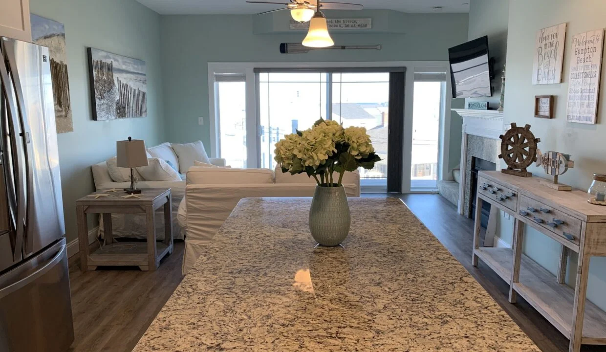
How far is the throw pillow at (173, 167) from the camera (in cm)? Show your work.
Edge pixels: (165, 161), (185, 180)
Real size ≈ 35.8 cm
Size in the image = √((185 − 165)² + (180 − 161)²) = 28 px
Focal length ≈ 440 px
Depth = focal length × real size / size in the image = 440 × 35.8 / 28 = 562.6 cm
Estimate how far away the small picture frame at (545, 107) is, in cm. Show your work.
Edge pixels: (544, 95), (544, 118)
Real size ≈ 17.1 cm
Size in the image = 118 − 95 = 23 px
Depth = focal length × real size / size in the image = 440 × 17.1 / 23 = 327.1 cm
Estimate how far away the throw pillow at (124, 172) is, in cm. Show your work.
Edge pixels: (106, 161), (138, 180)
Real size ≈ 38.2 cm
Size in the image = √((138 − 106)² + (180 − 161)²) = 37 px
Depth = focal length × real size / size in the image = 440 × 38.2 / 37 = 454.3 cm
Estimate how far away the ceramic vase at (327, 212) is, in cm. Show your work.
Edge pixels: (329, 186), (329, 246)
Real size ≈ 21.2 cm
Size in the image = 246 − 186 = 60 px
Depth = focal length × real size / size in the image = 440 × 21.2 / 60 = 155.5 cm
